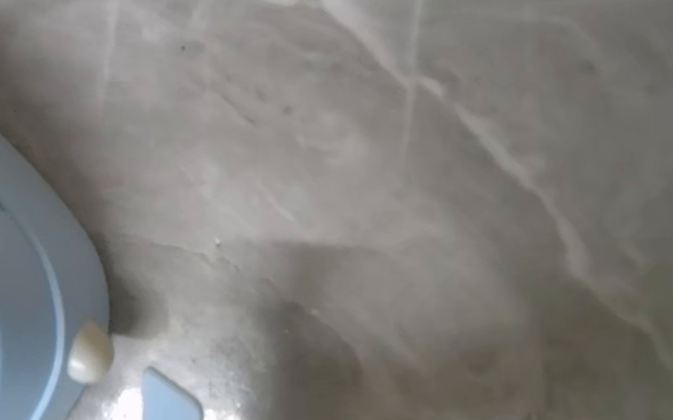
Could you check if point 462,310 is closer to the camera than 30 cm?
yes

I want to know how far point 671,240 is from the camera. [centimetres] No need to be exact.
Its depth is about 11 cm.

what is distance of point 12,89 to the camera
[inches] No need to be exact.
About 5 in.

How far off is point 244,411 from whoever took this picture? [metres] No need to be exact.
0.12 m, roughly.

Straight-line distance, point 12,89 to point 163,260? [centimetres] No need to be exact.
Around 6 cm.

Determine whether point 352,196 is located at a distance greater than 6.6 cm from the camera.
yes

